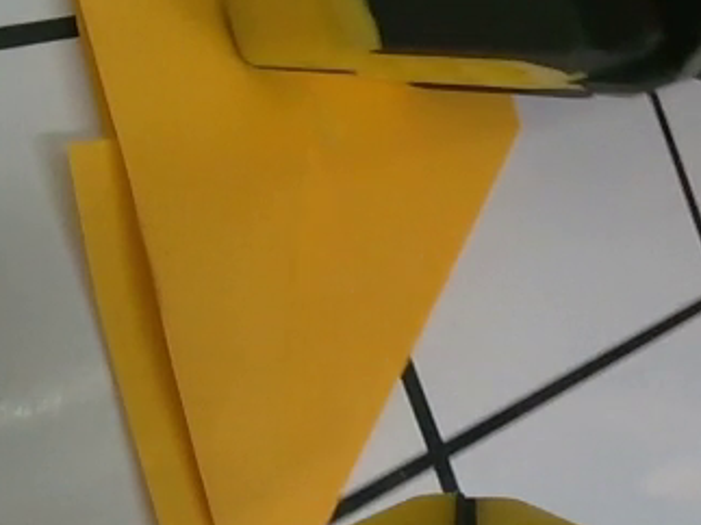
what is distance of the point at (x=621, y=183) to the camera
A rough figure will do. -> 0.21m
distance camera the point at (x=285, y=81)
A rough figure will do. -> 0.17m
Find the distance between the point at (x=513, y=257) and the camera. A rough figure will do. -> 0.19m
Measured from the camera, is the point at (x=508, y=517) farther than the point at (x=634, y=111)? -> Nope
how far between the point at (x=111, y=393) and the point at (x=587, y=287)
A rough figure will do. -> 0.11m
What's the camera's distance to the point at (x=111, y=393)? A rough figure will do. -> 0.15m
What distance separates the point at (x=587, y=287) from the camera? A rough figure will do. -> 0.20m
